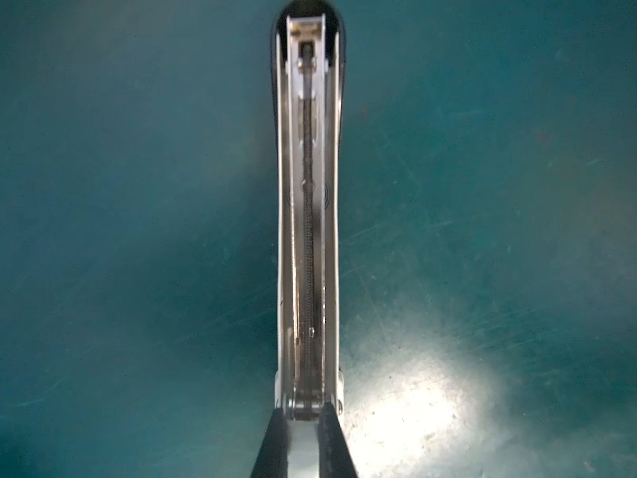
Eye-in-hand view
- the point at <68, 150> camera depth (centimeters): 12.6
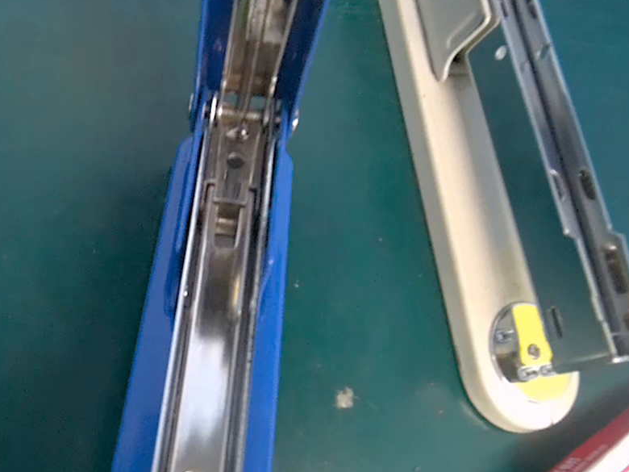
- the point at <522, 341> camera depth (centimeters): 17.9
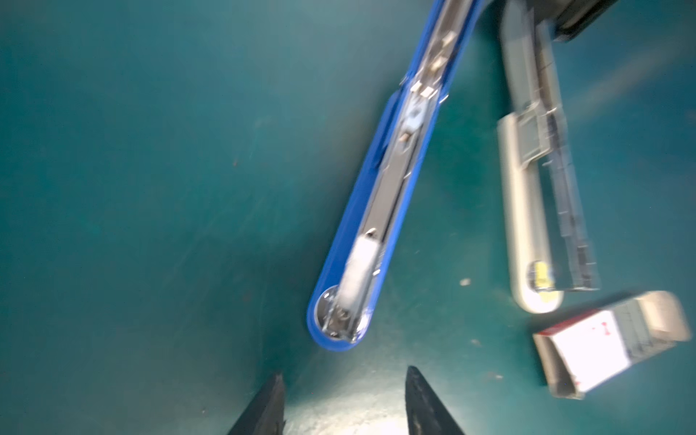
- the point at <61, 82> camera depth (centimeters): 13.8
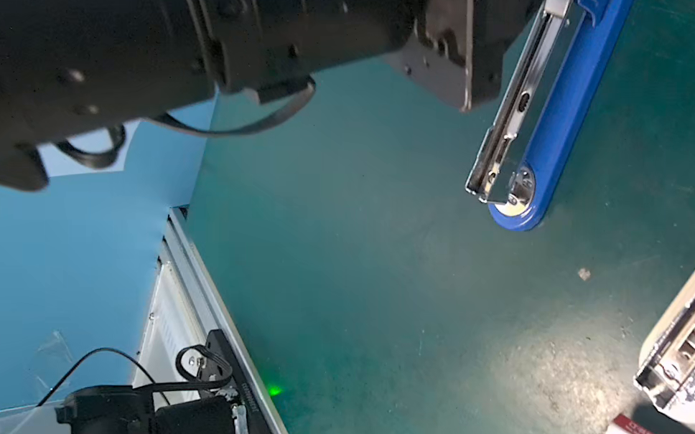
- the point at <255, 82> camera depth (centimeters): 13.0
